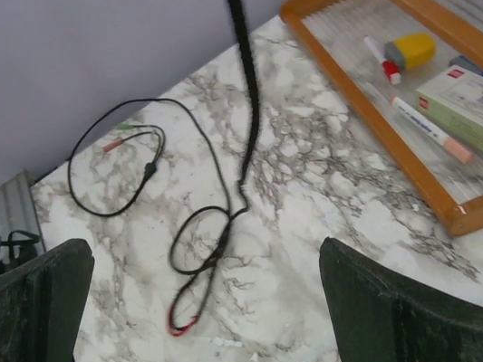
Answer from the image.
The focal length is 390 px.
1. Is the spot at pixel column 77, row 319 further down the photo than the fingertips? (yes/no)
yes
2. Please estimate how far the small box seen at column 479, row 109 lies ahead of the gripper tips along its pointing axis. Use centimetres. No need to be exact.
23
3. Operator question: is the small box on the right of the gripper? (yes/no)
yes
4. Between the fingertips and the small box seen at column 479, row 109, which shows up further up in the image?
the small box seen at column 479, row 109
